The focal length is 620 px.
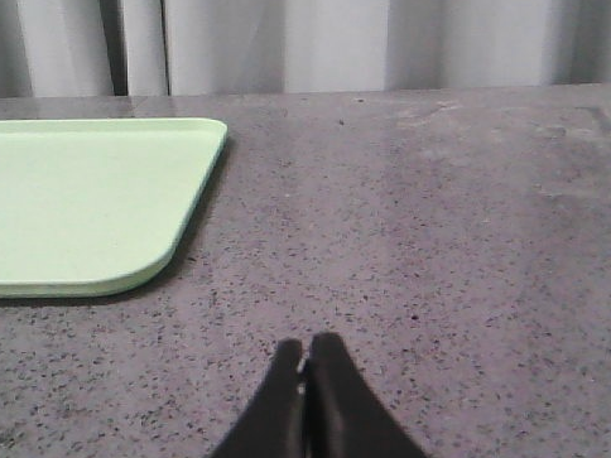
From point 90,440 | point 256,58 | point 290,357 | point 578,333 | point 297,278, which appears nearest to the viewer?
point 290,357

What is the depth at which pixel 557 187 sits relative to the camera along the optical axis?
0.404 m

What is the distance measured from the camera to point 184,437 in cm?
22.0

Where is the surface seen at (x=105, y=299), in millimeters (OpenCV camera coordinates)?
(-96, 34, 301)

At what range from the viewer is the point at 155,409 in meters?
0.233

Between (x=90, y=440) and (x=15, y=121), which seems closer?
(x=90, y=440)

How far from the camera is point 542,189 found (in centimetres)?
40.0

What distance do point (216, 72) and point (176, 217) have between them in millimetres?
325

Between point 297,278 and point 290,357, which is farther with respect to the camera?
point 297,278

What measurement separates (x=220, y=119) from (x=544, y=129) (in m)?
0.282

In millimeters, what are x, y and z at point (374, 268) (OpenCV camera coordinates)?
(35, 20, 320)

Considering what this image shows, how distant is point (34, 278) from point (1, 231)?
68 millimetres

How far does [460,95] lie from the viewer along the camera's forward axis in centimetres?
61.6

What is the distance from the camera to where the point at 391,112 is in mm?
570

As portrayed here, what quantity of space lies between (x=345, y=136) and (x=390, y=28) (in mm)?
170

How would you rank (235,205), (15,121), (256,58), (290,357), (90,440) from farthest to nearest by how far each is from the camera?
(256,58) → (15,121) → (235,205) → (90,440) → (290,357)

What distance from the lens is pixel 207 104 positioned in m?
0.624

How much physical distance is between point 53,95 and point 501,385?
0.594 m

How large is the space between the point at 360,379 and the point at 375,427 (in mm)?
14

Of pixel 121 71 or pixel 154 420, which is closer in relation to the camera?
pixel 154 420

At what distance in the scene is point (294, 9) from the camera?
62.3cm

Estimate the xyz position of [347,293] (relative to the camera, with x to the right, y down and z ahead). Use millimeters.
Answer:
(20, 31, 299)

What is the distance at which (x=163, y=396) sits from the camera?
239 millimetres
